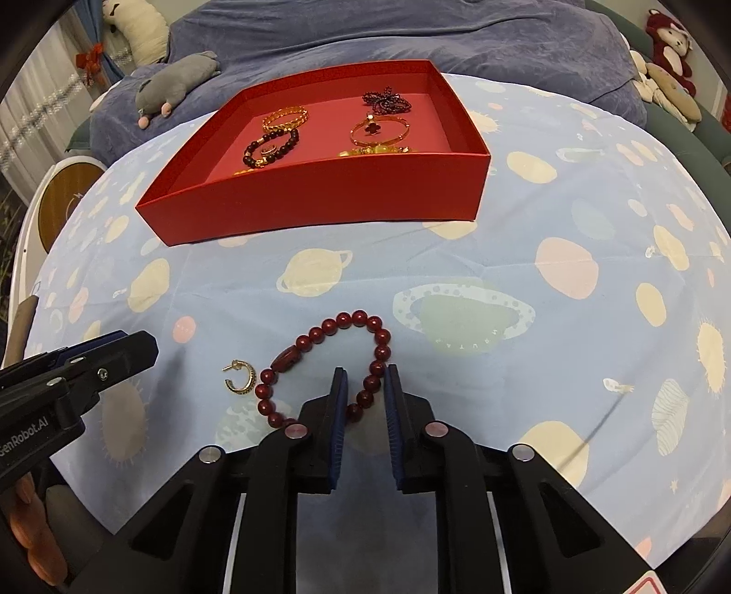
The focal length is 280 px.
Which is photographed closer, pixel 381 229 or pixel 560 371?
pixel 560 371

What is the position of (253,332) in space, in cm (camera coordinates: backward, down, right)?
(-14.6, 1.4, -6.2)

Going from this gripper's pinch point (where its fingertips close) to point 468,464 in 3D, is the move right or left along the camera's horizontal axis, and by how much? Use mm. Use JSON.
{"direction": "right", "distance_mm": 25}

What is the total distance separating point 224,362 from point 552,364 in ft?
0.562

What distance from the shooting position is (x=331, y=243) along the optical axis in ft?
0.548

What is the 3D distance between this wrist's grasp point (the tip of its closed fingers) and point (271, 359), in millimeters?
51

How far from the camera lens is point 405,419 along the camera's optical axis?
0.271ft

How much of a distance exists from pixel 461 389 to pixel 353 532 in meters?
0.081

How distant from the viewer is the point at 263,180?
140 millimetres

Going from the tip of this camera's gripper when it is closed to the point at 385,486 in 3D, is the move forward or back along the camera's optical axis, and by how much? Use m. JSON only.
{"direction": "back", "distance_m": 0.026}

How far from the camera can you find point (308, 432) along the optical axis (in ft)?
0.249

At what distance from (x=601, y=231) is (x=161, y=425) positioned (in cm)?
32.1

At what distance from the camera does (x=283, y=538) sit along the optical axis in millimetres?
40

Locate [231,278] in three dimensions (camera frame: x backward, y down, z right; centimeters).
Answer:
(-16.6, -1.9, -8.7)

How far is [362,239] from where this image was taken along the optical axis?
0.543 feet

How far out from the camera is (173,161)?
0.595 feet

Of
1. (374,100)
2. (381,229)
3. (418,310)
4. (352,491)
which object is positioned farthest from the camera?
(374,100)

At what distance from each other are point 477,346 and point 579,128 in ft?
1.109

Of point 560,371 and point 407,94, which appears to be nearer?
point 560,371

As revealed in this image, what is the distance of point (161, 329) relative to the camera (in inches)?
6.14

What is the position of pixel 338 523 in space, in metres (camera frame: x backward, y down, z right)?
(-0.097, 0.094, -0.012)

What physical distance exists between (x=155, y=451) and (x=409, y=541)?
0.485 ft

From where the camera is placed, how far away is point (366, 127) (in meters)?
0.218

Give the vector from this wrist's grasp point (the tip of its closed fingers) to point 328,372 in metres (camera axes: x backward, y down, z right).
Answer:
(-0.002, -0.006, -0.019)

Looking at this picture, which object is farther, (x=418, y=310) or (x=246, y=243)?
(x=246, y=243)

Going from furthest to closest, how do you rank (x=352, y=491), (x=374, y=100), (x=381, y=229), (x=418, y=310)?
(x=374, y=100)
(x=381, y=229)
(x=418, y=310)
(x=352, y=491)
